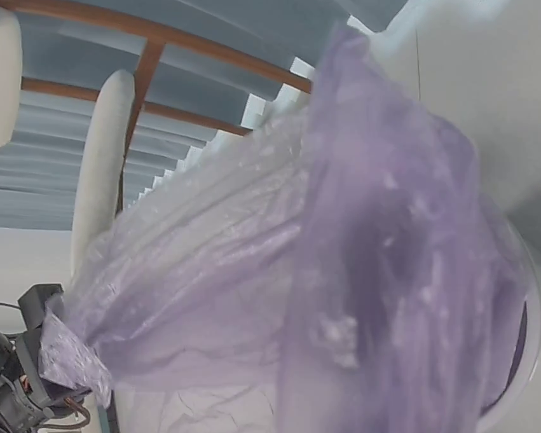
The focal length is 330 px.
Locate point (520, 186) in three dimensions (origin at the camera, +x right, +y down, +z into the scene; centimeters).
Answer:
(33.4, -5.3, 36.3)

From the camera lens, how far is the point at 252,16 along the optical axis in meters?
0.603

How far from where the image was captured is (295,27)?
644mm

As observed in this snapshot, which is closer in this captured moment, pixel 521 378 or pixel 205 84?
pixel 521 378

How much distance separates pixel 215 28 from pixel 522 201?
671 mm

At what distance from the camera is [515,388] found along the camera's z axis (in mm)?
158

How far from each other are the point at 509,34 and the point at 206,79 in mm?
748

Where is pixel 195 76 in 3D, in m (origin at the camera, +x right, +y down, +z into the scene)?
(-0.214, -0.375, 0.896)

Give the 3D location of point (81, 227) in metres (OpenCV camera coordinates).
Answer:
(-0.239, 0.008, 0.407)

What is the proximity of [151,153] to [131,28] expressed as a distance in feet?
3.100

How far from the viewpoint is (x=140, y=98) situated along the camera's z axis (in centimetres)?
54.3

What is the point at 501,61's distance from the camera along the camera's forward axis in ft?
1.333

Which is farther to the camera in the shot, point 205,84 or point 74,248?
point 205,84

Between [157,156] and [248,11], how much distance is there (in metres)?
0.928

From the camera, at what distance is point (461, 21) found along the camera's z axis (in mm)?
473

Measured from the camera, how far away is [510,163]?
380 millimetres

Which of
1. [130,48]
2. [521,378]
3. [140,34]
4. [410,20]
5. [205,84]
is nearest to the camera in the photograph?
[521,378]

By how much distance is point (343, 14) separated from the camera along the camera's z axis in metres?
0.652

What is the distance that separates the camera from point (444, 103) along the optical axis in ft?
1.598

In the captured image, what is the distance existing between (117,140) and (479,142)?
0.511 m

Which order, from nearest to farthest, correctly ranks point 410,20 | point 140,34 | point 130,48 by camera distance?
point 140,34, point 410,20, point 130,48

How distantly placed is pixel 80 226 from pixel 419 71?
23.03 inches

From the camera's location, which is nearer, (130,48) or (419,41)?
(419,41)
